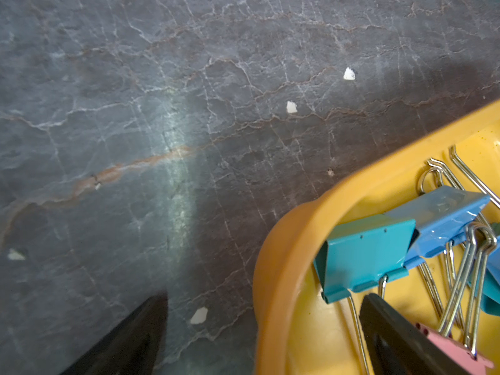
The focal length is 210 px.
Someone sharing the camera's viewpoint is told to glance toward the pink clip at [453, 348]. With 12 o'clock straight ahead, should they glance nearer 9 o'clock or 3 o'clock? 3 o'clock
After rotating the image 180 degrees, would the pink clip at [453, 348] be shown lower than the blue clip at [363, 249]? No
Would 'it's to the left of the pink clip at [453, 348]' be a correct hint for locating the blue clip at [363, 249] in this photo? Yes
